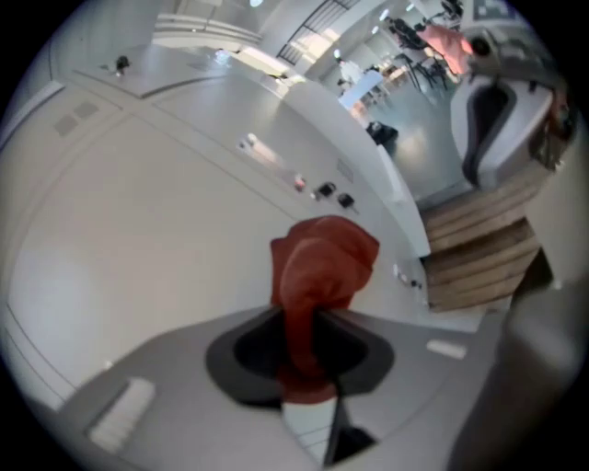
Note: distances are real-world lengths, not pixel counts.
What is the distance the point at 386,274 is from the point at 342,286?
265mm

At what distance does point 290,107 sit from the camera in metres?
0.297

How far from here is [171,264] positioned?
0.084m

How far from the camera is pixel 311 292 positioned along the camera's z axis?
3.76 inches

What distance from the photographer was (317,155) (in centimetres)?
27.1

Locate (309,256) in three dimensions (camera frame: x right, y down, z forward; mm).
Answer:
(10, 16, 104)

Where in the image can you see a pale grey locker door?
[155, 240]

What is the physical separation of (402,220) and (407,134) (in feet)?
5.761

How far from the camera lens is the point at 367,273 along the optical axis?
4.39 inches

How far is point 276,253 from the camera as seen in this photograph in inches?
4.85

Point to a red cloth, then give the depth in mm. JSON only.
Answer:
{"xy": [317, 268], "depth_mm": 100}

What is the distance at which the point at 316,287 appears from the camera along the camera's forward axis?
0.318 feet

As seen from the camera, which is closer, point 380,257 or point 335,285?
point 335,285

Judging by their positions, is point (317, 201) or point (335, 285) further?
point (317, 201)

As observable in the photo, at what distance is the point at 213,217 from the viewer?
11.4 centimetres

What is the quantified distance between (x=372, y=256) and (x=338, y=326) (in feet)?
0.243

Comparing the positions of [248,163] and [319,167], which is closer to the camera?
[248,163]

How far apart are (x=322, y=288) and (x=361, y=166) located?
18.51 inches

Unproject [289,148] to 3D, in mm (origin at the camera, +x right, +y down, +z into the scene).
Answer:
(-11, -151, 217)
